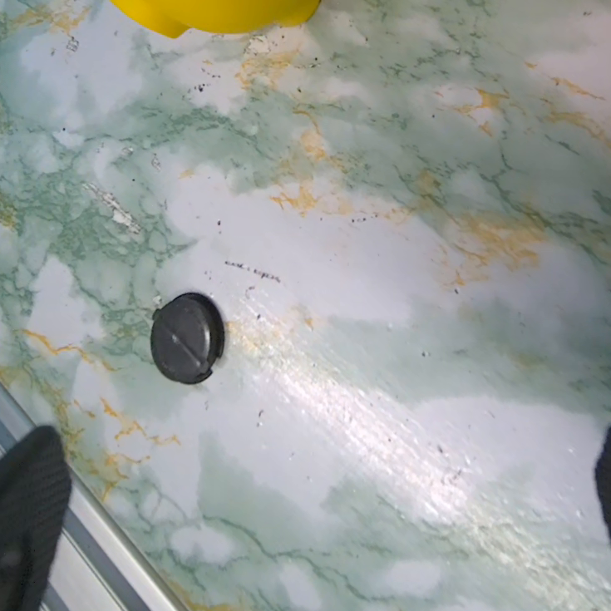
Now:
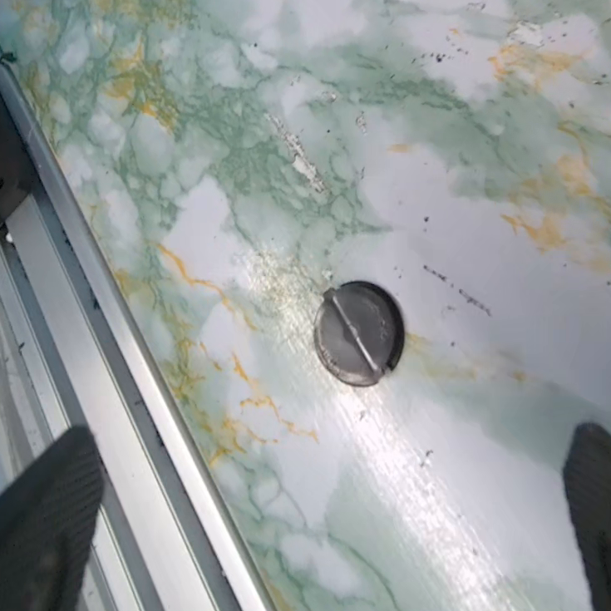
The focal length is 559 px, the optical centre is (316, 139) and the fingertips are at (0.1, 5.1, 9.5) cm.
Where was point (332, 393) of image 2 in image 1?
[181, 397]
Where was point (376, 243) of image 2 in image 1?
[187, 257]
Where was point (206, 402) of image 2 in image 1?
[89, 450]
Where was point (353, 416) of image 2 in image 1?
[200, 409]
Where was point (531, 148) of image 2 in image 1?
[279, 135]
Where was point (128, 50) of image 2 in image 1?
out of view
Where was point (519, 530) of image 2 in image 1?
[334, 446]
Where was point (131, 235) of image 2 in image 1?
[1, 332]
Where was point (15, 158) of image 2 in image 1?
out of view
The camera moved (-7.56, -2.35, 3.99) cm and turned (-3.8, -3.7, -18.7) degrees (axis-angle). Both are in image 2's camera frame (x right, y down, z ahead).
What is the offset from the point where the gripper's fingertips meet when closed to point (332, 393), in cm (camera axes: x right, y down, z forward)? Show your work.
In image 1: (181, 397)
Lens distortion: small
Without the rotation = (181, 397) rotated by (3.8, 3.7, 18.7) degrees = (155, 302)
Parallax in x = 155 − 332 = -177 px
Pixels from centre = 155 − 316 = -161 px
Depth = (focal length × move right − pixels from centre × move ahead) ÷ parallax = (559 × (-7.56) − (-161) × 3.99) ÷ (-177) = (-4226.04 − (-642.39)) ÷ (-177) = -3583.65 ÷ (-177) = 20.2 cm
Right of the camera ≈ 0.6 cm
Down from the camera ≈ 8.7 cm
Offset = (right, down, depth) − fingertips = (0.6, 8.7, 20.2) − (0.1, 5.1, 9.5) = (0.5, 3.6, 10.7) cm
Would the fingertips close on that exact spot? no
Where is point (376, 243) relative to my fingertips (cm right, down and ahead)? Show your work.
In image 1: (187, 257)
Lens distortion: small
Without the rotation = (187, 257) rotated by (3.8, 3.7, 18.7) degrees = (201, 177)
Parallax in x = 201 − 376 = -175 px
Pixels from centre = 201 − 316 = -115 px
Depth = (focal length × move right − pixels from centre × move ahead) ÷ parallax = (559 × (-7.56) − (-115) × 3.99) ÷ (-175) = (-4226.04 − (-458.85)) ÷ (-175) = -3767.19 ÷ (-175) = 21.5 cm
Right of the camera ≈ 2.3 cm
Down from the camera ≈ 3.7 cm
Offset = (right, down, depth) − fingertips = (2.3, 3.7, 21.5) − (0.1, 5.1, 9.5) = (2.2, -1.4, 12.0) cm
Would the fingertips close on that exact spot? no
